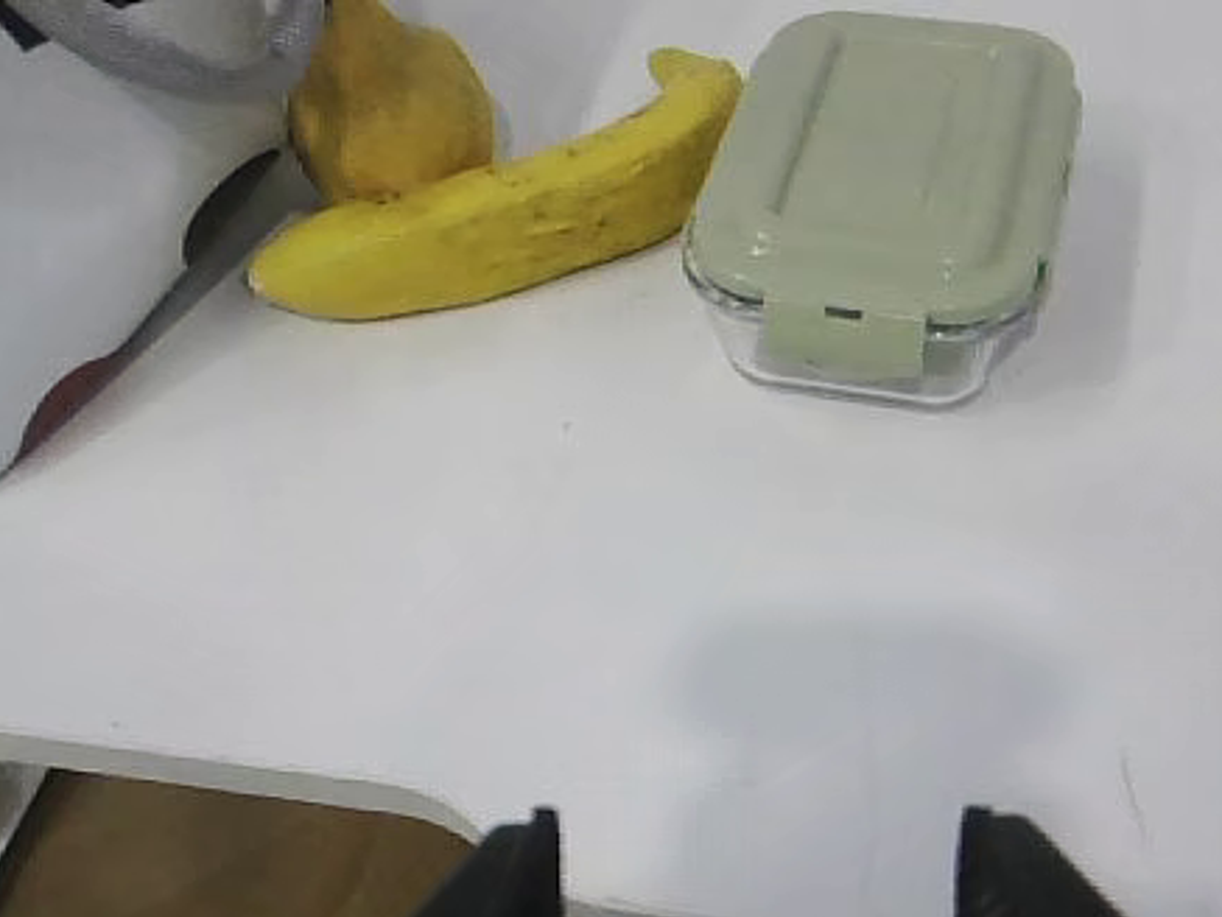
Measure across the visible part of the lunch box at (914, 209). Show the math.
Real span: about 10.0 cm
Edge pixels: (708, 174), (1058, 235)
Span in the image = sqrt((1058 - 708)^2 + (235 - 174)^2) = 355 px
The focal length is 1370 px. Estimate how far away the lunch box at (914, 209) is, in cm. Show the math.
Distance from the camera = focal length * real span / span in the image = 1370 * 10.0 / 355 = 38.6 cm
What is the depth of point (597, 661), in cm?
36.7
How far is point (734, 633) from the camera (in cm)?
37.1
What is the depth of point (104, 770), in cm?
36.5
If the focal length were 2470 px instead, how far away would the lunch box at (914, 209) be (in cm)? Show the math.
Distance from the camera = focal length * real span / span in the image = 2470 * 10.0 / 355 = 69.6 cm
